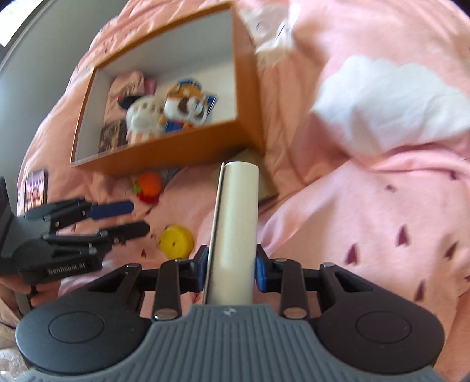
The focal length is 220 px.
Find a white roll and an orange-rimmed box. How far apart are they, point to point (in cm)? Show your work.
White roll: pixel (231, 271), depth ~ 10.7 cm
Orange-rimmed box: pixel (208, 45), depth ~ 31.6 cm
Difference across the image ~ 30.5 cm
Depth difference = 31.6 - 10.7 = 20.9 cm
Distance = sqrt(difference across the image**2 + depth difference**2) = sqrt(30.5**2 + 20.9**2) = 37.0 cm
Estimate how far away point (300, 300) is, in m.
0.06
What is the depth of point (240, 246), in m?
0.11
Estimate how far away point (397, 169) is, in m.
0.17
